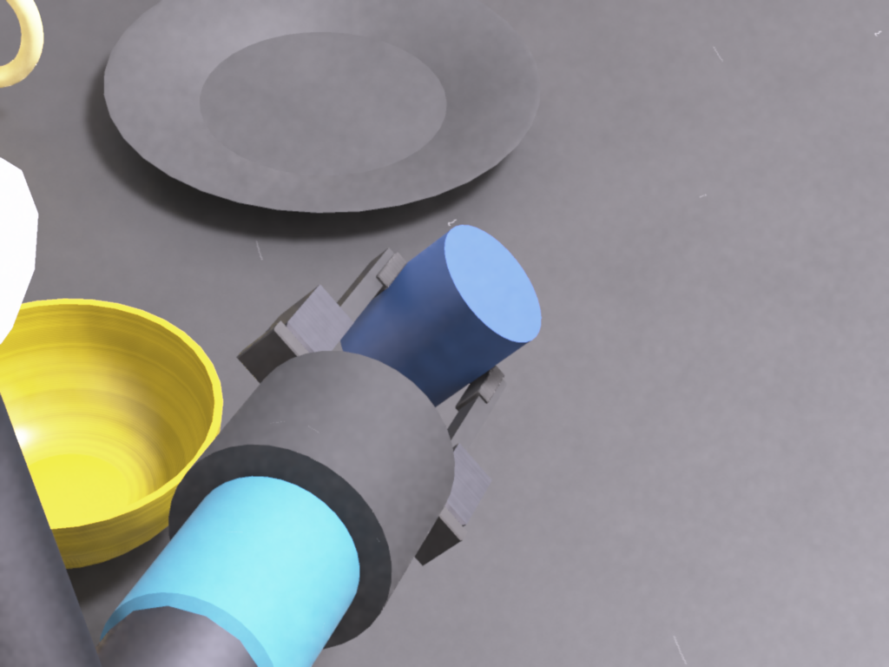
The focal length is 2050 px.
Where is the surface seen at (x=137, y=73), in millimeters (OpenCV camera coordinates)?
(-150, -127, 1005)

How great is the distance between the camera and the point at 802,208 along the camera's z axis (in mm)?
970

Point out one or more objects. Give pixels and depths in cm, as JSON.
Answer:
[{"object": "cylinder", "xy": [450, 314], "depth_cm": 69.8}]

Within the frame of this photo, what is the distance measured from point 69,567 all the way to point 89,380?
0.321ft

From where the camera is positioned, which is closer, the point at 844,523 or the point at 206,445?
the point at 206,445

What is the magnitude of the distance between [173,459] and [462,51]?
320 mm

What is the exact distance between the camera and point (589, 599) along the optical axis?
2.567ft

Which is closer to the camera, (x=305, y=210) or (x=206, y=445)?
(x=206, y=445)

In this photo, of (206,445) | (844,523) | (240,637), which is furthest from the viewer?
(844,523)

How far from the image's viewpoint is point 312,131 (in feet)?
3.257

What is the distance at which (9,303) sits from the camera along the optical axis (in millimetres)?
447

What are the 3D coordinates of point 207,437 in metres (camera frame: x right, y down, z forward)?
(-0.089, 0.039, 0.764)

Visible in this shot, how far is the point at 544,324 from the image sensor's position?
2.954 ft

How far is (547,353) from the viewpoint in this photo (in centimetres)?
88.6

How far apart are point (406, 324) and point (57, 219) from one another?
0.290 m

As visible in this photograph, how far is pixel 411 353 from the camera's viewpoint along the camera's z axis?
709 mm

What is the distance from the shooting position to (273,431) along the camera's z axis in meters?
0.590

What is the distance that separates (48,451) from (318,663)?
0.498 ft
